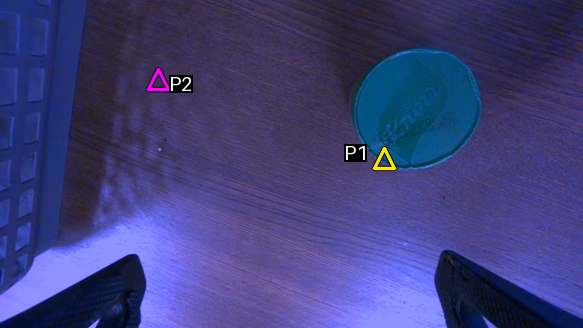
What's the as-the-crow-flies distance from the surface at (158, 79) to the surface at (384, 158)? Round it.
0.21 metres
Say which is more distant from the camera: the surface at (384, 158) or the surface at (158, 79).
the surface at (158, 79)
